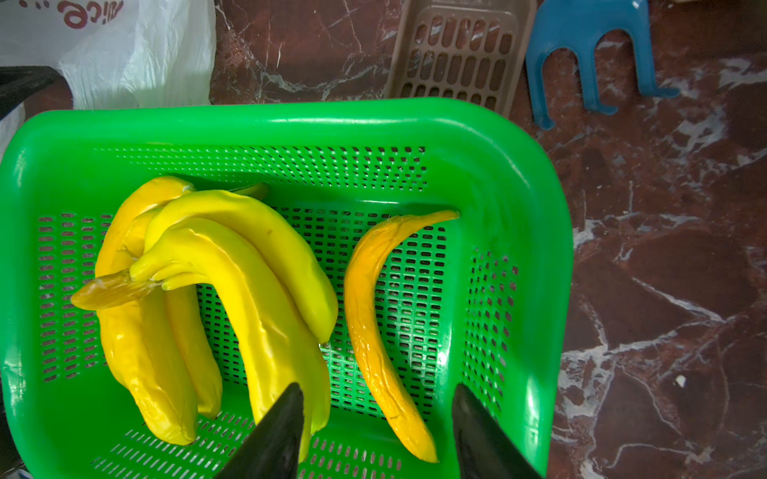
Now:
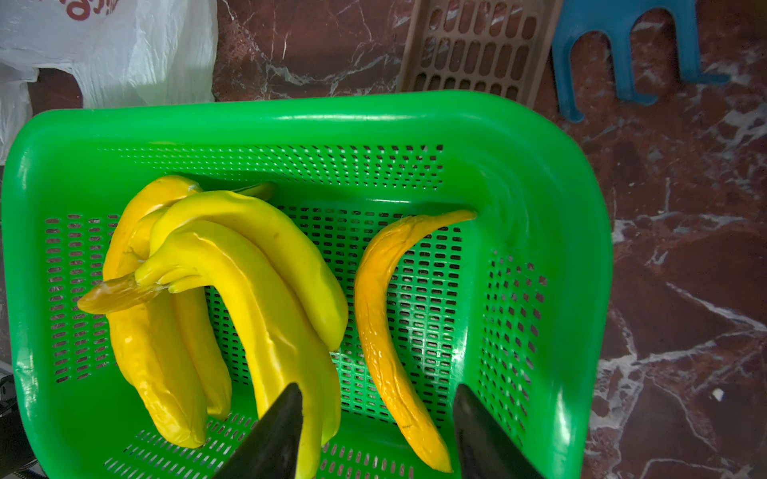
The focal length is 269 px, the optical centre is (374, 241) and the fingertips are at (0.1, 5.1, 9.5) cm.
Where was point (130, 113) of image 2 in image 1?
[127, 115]
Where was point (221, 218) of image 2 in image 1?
[216, 215]
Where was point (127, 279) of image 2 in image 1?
[121, 275]
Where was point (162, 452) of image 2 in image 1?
[151, 450]
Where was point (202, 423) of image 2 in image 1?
[192, 420]
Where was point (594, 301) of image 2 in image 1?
[558, 290]
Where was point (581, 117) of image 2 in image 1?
[552, 125]
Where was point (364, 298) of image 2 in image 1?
[354, 293]
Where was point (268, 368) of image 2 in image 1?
[261, 355]
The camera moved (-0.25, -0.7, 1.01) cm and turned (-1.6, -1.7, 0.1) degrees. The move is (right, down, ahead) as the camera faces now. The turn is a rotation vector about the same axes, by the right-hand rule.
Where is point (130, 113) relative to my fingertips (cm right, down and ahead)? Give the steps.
Same point in image 1: (127, 115)
Lens distortion: small
Without the rotation = (127, 115) rotated by (1.6, 1.7, -0.1) degrees = (138, 110)
Disparity in x = 138 - 130 = 8 px, too small to triangulate
Depth by eye ≈ 15.4 cm
Right of the camera ≈ -14.0 cm
Down from the camera ≈ -6.8 cm
Offset = (right, down, depth) - fingertips = (-14.0, -6.8, 15.4) - (0.1, 5.1, 9.5) = (-14.1, -11.9, 5.9) cm
Is that point where the fingertips would close? no
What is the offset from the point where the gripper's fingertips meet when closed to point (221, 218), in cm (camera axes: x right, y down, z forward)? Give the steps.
Same point in image 1: (216, 215)
Lens distortion: small, but non-square pixels can throw off triangulation
Depth by eye ≈ 17.4 cm
Right of the camera = (x - centre x) × depth / focal length = (221 - 374) × 17.4 / 269 = -9.9 cm
Down from the camera = (y - centre y) × depth / focal length = (218 - 241) × 17.4 / 269 = -1.5 cm
Offset = (right, down, depth) - fingertips = (-9.9, -1.5, 17.4) - (0.1, 5.1, 9.5) = (-10.0, -6.6, 7.9) cm
Is that point where the fingertips would close? no
